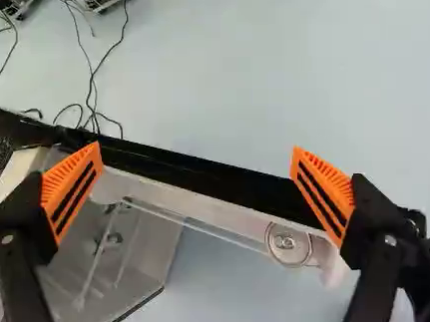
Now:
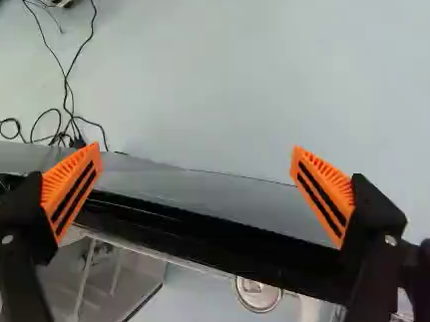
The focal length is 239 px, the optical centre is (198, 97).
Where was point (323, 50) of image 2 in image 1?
[343, 72]
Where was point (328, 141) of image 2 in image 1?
[343, 160]
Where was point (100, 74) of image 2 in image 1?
[125, 76]
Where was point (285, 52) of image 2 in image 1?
[306, 71]
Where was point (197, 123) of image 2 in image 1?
[213, 130]
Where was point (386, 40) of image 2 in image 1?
[406, 69]
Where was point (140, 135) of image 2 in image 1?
[156, 136]
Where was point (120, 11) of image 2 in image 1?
[150, 20]
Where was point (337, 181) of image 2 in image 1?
on the gripper
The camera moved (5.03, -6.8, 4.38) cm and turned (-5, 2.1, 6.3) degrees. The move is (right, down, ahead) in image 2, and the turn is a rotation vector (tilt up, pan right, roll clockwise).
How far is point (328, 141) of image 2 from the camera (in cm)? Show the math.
Same point in image 1: (343, 160)
Lens distortion: small
With the camera's turn undone = (343, 160) rotated by (5, -2.1, -6.3) degrees = (334, 122)
Shift in y = 122 − 141 = -19 px
Pixels from centre = 122 − 97 = 25 px
Depth = (focal length × move down − pixels from centre × move ahead) ÷ shift = (239 × (-6.8) − 25 × 4.38) ÷ (-19) = (-1625.2 − 109.5) ÷ (-19) = -1734.7 ÷ (-19) = 91.3 cm
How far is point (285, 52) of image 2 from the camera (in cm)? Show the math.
Same point in image 1: (306, 71)
Lens distortion: small
With the camera's turn undone = (306, 71) rotated by (5, -2.1, -6.3) degrees = (293, 39)
Shift in y = 39 − 52 = -13 px
Pixels from centre = 39 − 97 = -58 px
Depth = (focal length × move down − pixels from centre × move ahead) ÷ shift = (239 × (-6.8) − (-58) × 4.38) ÷ (-13) = (-1625.2 − (-254.04)) ÷ (-13) = -1371.16 ÷ (-13) = 105.5 cm
